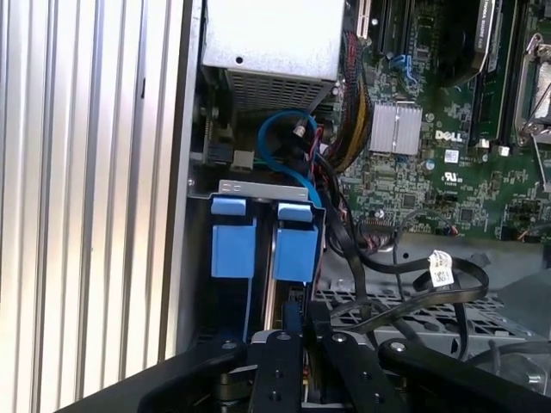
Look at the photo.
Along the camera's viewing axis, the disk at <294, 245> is 171 millimeters out.
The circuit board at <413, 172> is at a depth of 310 millimeters.
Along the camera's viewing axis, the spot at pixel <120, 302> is 324 millimeters out.
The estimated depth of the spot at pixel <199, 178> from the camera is 178 millimeters.
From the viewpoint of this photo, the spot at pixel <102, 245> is 318 millimeters away.
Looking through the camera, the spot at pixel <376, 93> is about 301 millimeters away.
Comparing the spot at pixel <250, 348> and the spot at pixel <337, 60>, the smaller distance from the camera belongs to the spot at pixel <250, 348>.
